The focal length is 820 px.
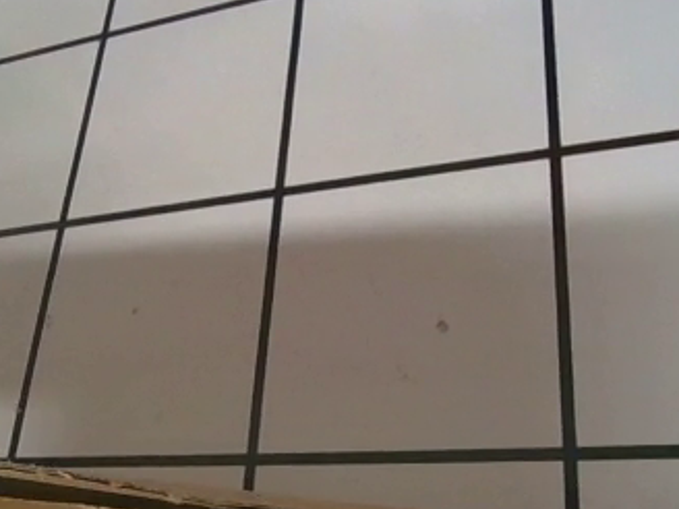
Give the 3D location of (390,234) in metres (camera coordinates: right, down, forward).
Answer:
(0.017, -0.006, 0.281)

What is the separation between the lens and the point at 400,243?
27.8 cm

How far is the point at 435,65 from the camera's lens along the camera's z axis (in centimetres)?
30.7

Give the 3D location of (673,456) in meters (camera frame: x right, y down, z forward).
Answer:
(0.090, 0.054, 0.218)

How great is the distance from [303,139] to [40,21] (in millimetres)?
179

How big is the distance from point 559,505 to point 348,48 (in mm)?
191

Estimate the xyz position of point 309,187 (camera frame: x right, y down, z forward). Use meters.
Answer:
(-0.011, -0.024, 0.302)

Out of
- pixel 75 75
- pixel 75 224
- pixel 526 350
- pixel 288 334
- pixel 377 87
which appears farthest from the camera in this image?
pixel 75 75

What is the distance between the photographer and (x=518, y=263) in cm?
25.9

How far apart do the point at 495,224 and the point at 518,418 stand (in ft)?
0.215

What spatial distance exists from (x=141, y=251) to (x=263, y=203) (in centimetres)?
5.3

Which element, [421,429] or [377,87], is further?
[377,87]

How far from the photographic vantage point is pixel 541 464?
229 millimetres

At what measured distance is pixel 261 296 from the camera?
0.289 meters

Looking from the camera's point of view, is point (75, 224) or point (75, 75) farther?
point (75, 75)

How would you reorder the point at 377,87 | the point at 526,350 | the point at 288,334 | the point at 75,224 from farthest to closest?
the point at 75,224 → the point at 377,87 → the point at 288,334 → the point at 526,350

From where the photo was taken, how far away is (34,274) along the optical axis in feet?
1.093

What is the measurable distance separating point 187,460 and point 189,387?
1.02 inches

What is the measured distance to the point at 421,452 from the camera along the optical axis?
24.3 cm

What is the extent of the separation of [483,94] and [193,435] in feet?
0.512

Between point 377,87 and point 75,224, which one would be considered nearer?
point 377,87

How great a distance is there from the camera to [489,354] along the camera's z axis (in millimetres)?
249

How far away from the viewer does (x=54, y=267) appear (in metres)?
0.331
